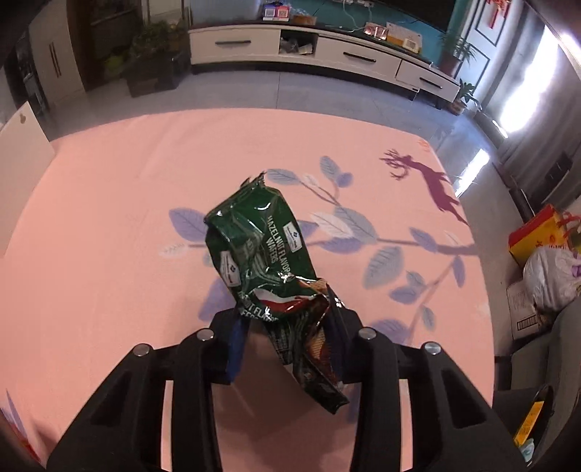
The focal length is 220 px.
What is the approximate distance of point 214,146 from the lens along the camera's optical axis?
0.665ft

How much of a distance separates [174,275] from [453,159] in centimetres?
147.8

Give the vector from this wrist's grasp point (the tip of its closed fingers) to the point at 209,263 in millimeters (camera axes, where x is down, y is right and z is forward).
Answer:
(-18, -55, 16)

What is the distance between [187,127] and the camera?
21.7 centimetres

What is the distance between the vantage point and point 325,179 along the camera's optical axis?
0.635 feet

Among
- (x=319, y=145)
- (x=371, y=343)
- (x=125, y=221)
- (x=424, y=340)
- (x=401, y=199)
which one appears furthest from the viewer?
(x=319, y=145)

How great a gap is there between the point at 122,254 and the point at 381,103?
1572mm

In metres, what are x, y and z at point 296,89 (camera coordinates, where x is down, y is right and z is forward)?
(-0.889, 0.052, 1.147)

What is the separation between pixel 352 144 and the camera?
0.740 feet

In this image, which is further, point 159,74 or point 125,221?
point 159,74

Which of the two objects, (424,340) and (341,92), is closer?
(424,340)

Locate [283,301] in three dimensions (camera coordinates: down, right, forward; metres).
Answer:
(0.029, -0.002, 0.099)

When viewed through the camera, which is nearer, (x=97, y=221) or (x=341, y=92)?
(x=97, y=221)

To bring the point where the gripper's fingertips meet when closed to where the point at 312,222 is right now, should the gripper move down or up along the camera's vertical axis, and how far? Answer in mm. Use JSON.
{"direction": "up", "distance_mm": 47}

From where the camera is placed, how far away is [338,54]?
110.4cm

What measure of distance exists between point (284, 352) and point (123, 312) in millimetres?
115

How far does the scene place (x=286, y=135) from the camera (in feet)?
0.721

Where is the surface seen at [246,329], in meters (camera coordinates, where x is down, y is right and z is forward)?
(0.045, -0.020, 0.100)

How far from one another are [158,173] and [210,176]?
0.055 m

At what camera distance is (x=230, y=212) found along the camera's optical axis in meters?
0.097

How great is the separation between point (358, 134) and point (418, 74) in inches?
65.92

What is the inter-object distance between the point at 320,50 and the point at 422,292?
158.6 cm

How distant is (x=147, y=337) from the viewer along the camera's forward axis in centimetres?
11.4

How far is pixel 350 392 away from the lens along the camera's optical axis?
112mm

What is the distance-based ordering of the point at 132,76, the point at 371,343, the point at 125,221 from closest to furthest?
the point at 371,343 → the point at 125,221 → the point at 132,76

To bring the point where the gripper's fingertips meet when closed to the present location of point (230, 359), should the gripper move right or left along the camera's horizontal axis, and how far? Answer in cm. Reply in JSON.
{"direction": "left", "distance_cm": 2.2}

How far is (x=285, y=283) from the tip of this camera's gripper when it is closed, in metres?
0.030
